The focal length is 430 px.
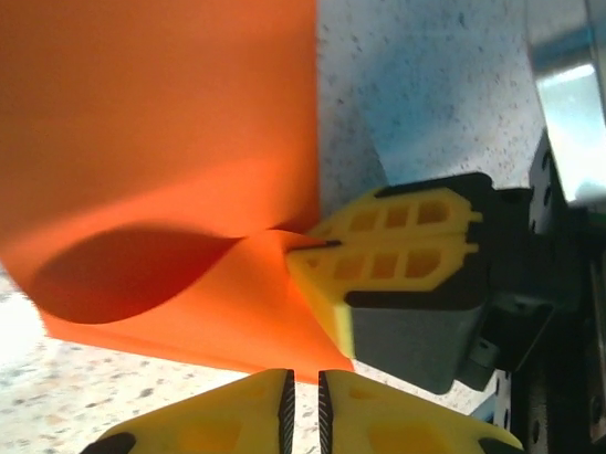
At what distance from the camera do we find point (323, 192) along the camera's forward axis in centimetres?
15.9

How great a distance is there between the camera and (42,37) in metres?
0.092

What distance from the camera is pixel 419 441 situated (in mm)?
69

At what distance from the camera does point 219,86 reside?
12.1 centimetres

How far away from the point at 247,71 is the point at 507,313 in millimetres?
97

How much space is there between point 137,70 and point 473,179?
0.102 meters

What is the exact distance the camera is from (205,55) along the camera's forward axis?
0.115 meters

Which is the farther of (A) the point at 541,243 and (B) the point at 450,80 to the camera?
(B) the point at 450,80

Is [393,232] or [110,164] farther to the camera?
[393,232]

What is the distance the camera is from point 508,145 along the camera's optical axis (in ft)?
0.741

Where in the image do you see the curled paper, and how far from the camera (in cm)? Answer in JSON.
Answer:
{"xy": [147, 132], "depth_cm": 11.3}

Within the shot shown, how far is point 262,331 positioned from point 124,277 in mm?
49

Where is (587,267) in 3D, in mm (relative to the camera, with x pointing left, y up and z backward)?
(-73, -11, -110)

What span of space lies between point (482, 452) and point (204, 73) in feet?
0.350

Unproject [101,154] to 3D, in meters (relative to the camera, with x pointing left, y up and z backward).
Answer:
(0.051, 0.018, -0.108)

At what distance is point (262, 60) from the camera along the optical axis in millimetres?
125

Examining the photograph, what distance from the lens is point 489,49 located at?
0.614 ft

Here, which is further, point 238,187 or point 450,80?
point 450,80
